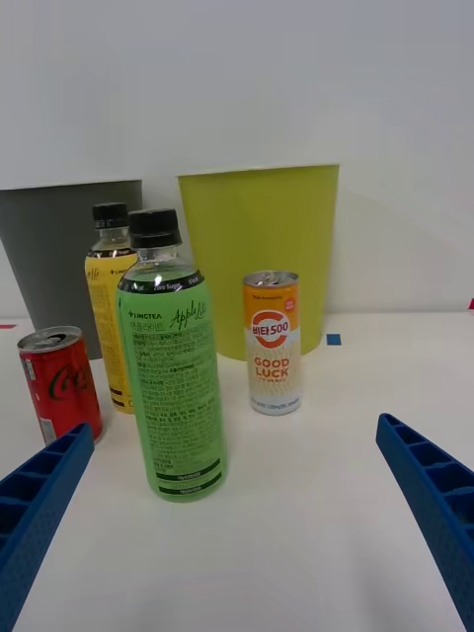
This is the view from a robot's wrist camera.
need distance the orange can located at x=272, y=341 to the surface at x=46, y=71 20.0 inches
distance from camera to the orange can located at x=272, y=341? 13.7 inches
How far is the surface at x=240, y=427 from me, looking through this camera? 14.5 inches
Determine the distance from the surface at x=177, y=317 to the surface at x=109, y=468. 6.8 inches
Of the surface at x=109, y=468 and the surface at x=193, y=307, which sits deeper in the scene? the surface at x=109, y=468
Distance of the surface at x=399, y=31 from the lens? 18.7 inches
